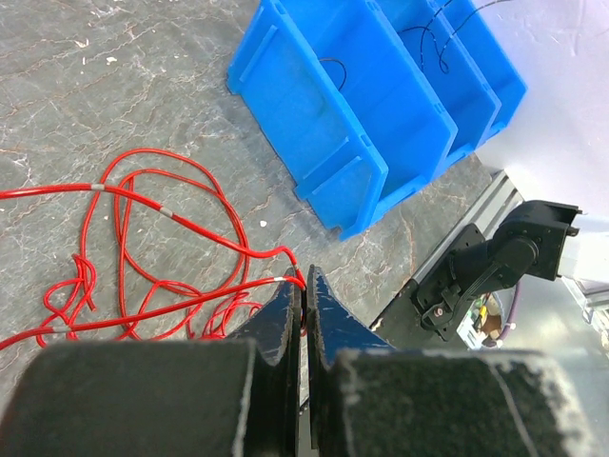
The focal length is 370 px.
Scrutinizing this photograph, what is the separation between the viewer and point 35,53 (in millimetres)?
301

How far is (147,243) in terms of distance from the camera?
0.297 metres

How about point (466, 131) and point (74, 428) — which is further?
point (466, 131)

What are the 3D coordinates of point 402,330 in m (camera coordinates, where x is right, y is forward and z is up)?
(0.101, 0.411, -0.112)

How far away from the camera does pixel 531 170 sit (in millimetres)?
670

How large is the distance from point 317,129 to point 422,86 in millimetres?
143

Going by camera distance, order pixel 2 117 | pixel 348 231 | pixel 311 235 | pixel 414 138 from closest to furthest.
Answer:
1. pixel 2 117
2. pixel 348 231
3. pixel 311 235
4. pixel 414 138

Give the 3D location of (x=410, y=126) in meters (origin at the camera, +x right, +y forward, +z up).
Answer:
(0.115, 0.426, 0.118)

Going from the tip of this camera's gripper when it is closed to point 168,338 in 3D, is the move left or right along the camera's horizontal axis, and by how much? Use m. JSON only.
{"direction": "left", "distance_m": 0.104}

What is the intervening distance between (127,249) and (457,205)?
0.465 m

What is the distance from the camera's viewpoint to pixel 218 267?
12.68 inches

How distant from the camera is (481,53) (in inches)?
24.27

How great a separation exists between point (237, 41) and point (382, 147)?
212 mm

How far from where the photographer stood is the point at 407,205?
499mm

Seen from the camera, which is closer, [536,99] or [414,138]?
[414,138]

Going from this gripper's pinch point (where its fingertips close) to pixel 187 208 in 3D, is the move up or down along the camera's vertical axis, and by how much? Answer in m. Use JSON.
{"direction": "up", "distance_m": 0.037}

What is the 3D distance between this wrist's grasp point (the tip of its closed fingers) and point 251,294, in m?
0.191

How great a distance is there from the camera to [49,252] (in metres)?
0.257

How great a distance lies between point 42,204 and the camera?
265mm

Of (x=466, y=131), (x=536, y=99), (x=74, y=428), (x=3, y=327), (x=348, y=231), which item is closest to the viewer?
(x=74, y=428)

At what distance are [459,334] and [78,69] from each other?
0.488 metres

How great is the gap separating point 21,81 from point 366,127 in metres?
0.342

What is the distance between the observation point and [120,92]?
1.081 feet

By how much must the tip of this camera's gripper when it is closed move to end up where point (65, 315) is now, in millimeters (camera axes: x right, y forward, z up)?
(-160, 95, -38)

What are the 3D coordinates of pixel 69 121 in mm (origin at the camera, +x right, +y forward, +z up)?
(-193, 296, 87)

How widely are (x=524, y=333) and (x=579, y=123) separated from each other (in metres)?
0.348

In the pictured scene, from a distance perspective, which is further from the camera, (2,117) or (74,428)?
(2,117)
